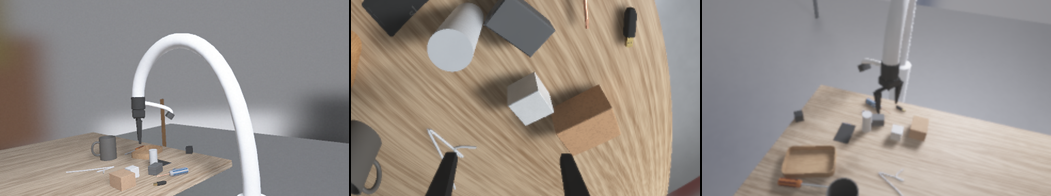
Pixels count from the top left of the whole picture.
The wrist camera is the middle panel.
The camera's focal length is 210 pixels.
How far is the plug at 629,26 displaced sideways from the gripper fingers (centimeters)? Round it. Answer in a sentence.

The lateral move that lines the hand up with the plug at 629,26 is 12 centimeters to the right.

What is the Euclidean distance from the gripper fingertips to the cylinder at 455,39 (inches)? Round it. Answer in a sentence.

The distance from the fingertips to the cylinder at 455,39 is 3 inches.

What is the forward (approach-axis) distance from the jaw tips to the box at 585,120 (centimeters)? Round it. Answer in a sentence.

The approach-axis offset between the TCP and the box at 585,120 is 8 centimeters.

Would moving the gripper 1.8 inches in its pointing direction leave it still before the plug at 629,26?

Yes.

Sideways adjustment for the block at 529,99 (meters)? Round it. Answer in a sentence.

The side offset from the fingertips to the block at 529,99 works out to 0.02 meters to the right.

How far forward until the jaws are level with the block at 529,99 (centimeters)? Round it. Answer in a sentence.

The gripper's remaining advance to be level with the block at 529,99 is 9 centimeters.

